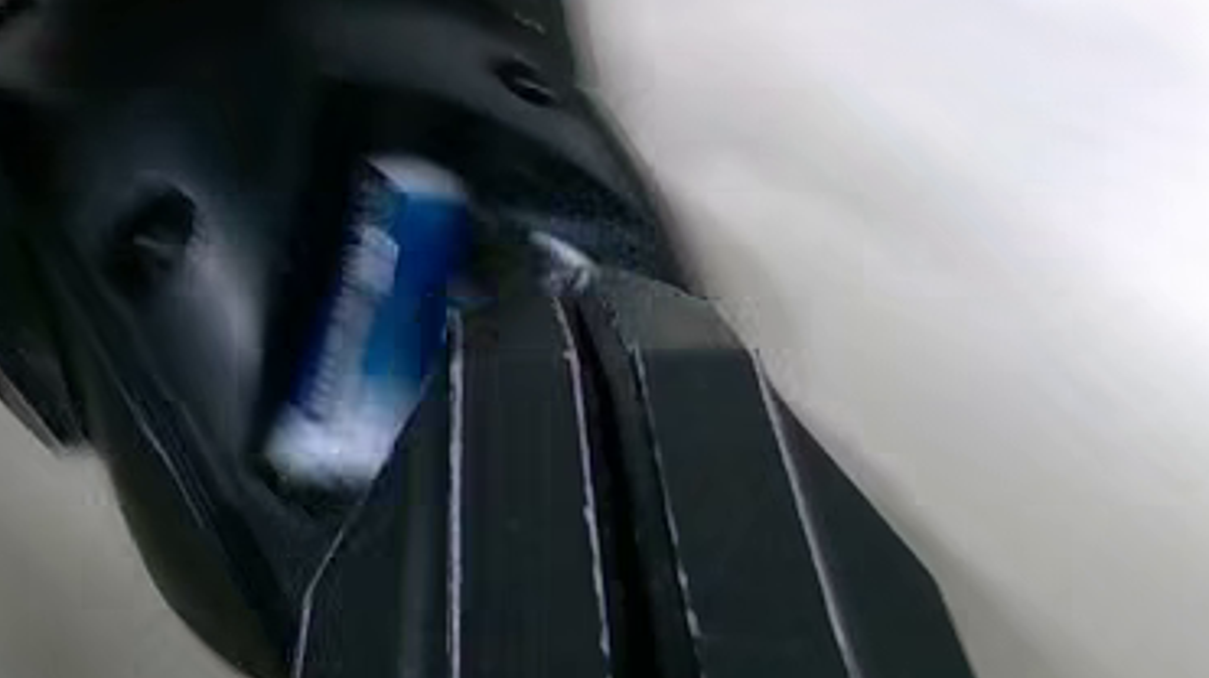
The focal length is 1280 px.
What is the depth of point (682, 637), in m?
0.060
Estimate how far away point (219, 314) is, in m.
0.111
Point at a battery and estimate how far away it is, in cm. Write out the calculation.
Location: (376, 340)
Endpoints: (321, 486), (432, 166)
Size in pixels = sqrt((432 - 321)^2 + (486 - 166)^2) = 339 px
Physical size ≈ 3.2 cm
Distance = focal length * physical size / size in pixels = 1280 * 3.2 / 339 = 12.1 cm
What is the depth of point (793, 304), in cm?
13.7
